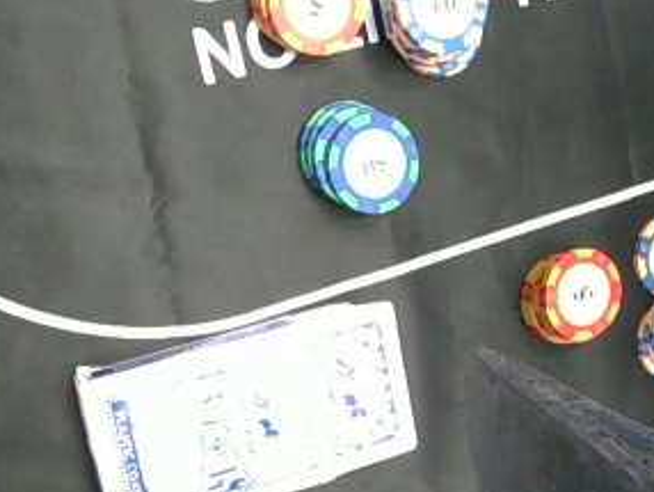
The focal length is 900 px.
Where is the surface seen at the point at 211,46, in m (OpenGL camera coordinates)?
(-0.045, 0.077, -0.346)

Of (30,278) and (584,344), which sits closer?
(30,278)

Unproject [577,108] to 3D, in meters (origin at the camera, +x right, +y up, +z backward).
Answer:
(0.110, 0.061, -0.417)

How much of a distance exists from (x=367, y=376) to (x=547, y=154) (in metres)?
0.132

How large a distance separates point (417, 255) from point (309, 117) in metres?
0.076

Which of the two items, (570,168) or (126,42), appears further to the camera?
(570,168)

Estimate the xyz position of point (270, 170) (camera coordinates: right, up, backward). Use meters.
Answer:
(-0.023, 0.030, -0.360)

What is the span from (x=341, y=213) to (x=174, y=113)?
0.081 m

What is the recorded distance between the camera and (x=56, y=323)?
329 millimetres

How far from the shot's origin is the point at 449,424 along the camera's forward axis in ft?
1.323

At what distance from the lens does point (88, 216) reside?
0.332 metres

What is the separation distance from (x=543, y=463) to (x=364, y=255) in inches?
10.22

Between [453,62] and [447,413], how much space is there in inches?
5.91

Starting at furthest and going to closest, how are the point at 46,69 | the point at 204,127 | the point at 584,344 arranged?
1. the point at 584,344
2. the point at 204,127
3. the point at 46,69

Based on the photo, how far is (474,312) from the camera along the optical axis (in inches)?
15.88

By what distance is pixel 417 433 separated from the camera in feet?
1.302

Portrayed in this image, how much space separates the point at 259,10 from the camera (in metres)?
0.347

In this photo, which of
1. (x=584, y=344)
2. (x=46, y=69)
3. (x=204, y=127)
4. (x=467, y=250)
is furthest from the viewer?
(x=584, y=344)

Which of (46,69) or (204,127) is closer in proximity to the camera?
(46,69)

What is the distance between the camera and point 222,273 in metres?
0.355

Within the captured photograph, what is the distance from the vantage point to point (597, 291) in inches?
16.08

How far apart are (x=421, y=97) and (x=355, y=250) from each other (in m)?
0.070

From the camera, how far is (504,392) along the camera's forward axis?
13.8cm
